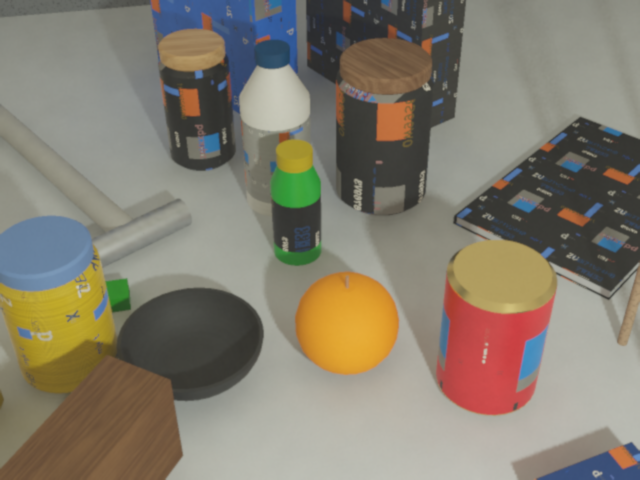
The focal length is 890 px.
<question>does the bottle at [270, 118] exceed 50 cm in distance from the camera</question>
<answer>yes</answer>
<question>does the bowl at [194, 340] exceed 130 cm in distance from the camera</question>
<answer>no</answer>
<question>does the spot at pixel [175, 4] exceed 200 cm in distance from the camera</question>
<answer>no</answer>
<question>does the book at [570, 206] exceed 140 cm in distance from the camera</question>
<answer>no</answer>
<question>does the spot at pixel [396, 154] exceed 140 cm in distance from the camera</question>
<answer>no</answer>
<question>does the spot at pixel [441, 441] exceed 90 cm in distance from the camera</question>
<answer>no</answer>
